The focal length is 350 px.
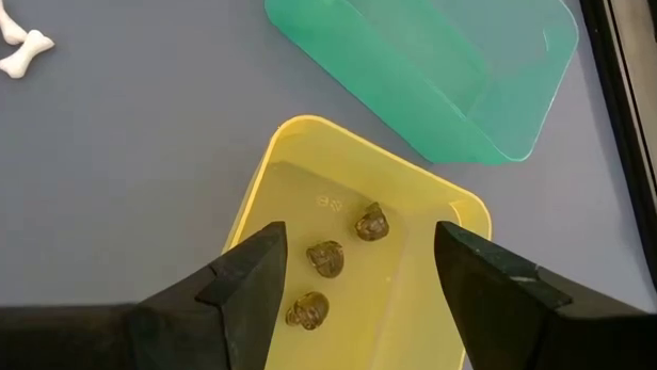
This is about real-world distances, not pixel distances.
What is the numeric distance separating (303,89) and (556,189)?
0.799ft

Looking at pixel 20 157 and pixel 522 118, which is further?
pixel 522 118

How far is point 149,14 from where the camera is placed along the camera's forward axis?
0.188m

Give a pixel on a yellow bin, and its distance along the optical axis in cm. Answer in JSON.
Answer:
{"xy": [405, 296], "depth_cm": 21.6}

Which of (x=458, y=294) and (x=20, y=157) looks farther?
(x=20, y=157)

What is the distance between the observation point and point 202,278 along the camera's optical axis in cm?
6.9

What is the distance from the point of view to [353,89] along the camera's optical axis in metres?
0.226

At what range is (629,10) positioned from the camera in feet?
1.158

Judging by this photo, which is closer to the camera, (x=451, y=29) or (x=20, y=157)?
(x=20, y=157)

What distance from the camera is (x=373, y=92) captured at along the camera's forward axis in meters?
0.214

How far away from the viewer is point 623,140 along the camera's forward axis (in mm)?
348

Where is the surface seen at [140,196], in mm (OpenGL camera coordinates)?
(-96, -6, -178)

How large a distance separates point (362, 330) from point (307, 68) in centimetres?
16.8

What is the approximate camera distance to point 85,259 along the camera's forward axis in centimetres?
16.6

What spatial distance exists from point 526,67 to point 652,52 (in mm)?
235

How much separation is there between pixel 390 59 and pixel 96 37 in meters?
0.152

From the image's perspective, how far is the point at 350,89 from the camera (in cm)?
22.8

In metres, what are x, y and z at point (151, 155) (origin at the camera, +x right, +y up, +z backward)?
(-0.092, 0.016, -0.182)
